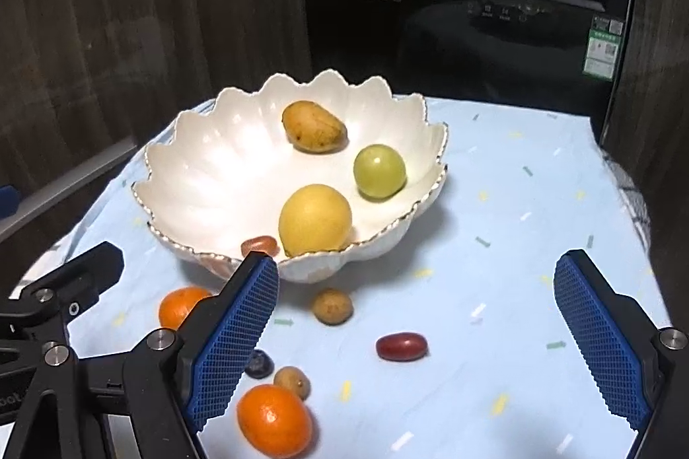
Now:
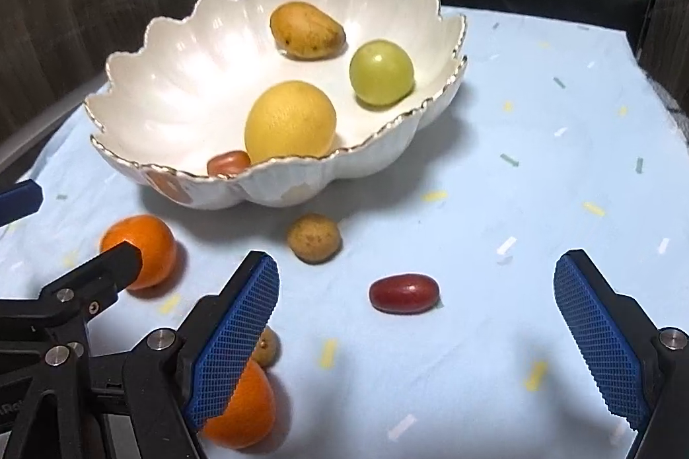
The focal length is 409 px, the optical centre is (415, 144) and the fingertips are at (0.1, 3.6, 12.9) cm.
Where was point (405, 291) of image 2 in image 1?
[402, 345]
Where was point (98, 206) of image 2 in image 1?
[141, 276]
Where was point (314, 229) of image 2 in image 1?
[332, 300]
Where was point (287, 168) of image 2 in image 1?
[316, 258]
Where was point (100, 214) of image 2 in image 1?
[143, 283]
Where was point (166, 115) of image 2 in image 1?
[200, 201]
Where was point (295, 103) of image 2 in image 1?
[320, 208]
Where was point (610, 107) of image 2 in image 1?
[570, 192]
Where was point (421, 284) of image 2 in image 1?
[414, 340]
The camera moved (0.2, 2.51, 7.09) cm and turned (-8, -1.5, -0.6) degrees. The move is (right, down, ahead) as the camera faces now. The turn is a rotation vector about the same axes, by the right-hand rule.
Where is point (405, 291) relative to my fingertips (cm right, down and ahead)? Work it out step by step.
In image 1: (402, 345)
Lens distortion: too large to triangulate
Depth by eye: about 18.0 cm
Right of the camera: about -0.4 cm
Down from the camera: about 6.8 cm
Offset = (right, down, depth) - fingertips = (-0.4, 6.8, 18.0) - (0.1, 3.6, 12.9) = (-0.5, 3.2, 5.1) cm
Is that point where the fingertips would close? no
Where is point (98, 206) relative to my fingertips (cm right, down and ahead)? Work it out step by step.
In image 1: (141, 276)
Lens distortion: too large to triangulate
Depth by eye: about 22.8 cm
Right of the camera: about -23.0 cm
Down from the camera: about 4.5 cm
Offset = (right, down, depth) - fingertips = (-23.0, 4.5, 22.8) - (0.1, 3.6, 12.9) = (-23.1, 0.9, 9.9) cm
Is that point where the fingertips would close? no
